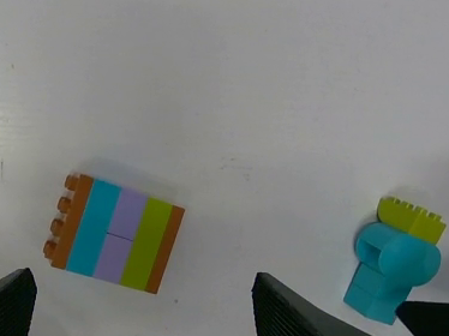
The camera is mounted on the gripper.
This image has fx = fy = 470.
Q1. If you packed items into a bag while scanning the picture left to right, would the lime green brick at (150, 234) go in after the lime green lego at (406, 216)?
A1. no

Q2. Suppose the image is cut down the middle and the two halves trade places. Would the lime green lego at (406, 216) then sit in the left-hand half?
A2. yes

